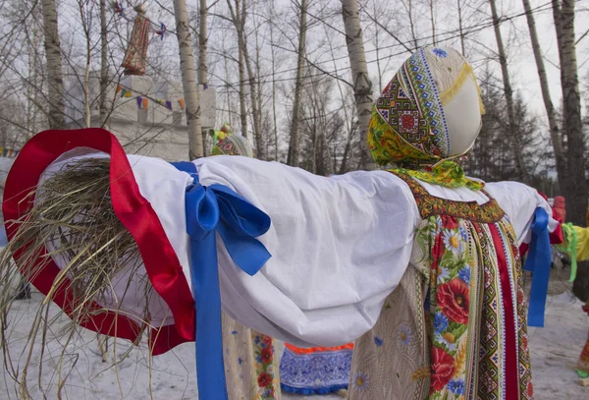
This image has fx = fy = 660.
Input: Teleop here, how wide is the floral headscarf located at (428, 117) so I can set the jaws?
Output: ~0.29 m.
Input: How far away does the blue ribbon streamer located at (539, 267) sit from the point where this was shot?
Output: ~2.12 m.
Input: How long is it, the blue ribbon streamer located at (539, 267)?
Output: ~0.38 m.
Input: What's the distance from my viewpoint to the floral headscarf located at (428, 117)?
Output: ~1.76 m.
